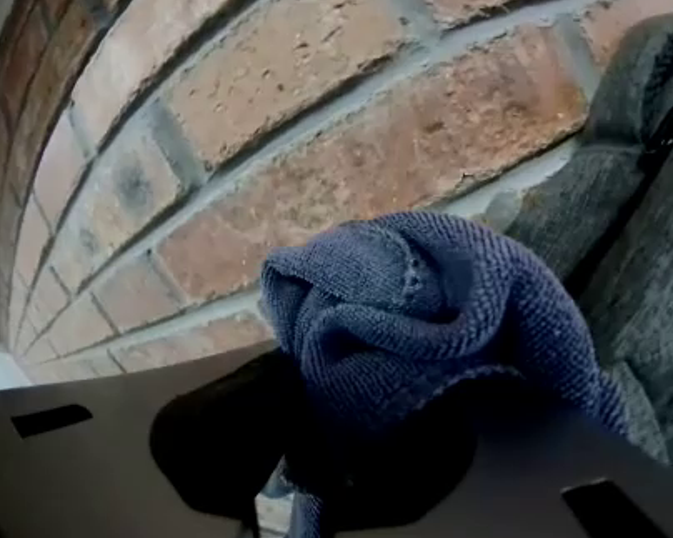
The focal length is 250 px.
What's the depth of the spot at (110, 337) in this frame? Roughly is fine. 21 cm
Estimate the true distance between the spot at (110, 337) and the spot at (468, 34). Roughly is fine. 35 cm
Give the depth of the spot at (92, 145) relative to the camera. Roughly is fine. 10 cm
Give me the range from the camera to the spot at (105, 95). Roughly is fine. 9 cm
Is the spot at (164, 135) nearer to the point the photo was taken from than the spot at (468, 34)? nope
